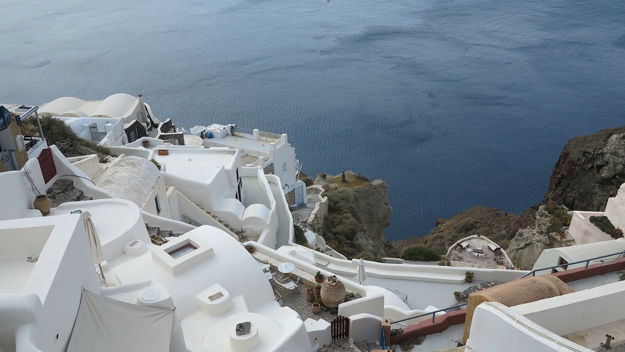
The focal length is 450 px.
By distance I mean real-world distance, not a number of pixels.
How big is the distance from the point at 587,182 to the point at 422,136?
29215 mm

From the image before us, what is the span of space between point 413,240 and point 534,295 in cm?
3919

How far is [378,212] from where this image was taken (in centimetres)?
4841

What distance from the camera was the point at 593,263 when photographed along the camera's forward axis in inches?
613

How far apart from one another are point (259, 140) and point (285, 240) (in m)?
13.4

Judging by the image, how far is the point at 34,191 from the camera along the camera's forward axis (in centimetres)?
1533

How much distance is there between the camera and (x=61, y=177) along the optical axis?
1731 cm

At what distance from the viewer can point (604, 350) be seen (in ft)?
26.0

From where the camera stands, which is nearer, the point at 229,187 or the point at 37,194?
the point at 37,194

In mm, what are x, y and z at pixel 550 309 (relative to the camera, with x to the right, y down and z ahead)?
(4035, 2255, 7691)

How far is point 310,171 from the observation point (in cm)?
5756

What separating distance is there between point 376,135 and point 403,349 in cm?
5476

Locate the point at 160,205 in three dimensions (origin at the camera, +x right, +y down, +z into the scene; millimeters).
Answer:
(-7366, 1412, 22047)

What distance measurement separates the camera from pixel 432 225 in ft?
170

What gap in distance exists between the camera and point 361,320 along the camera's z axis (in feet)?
42.2

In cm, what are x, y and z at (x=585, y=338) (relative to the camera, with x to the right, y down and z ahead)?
(487, 290, 811)

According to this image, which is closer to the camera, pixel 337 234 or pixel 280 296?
pixel 280 296

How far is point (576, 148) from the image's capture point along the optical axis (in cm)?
4484

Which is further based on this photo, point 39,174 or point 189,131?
point 189,131

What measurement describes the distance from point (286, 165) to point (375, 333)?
24757 millimetres

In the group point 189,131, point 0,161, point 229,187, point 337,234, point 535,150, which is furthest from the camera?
point 535,150

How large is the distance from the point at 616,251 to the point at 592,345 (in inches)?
395

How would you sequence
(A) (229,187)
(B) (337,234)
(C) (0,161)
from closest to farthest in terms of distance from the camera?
(C) (0,161) < (A) (229,187) < (B) (337,234)
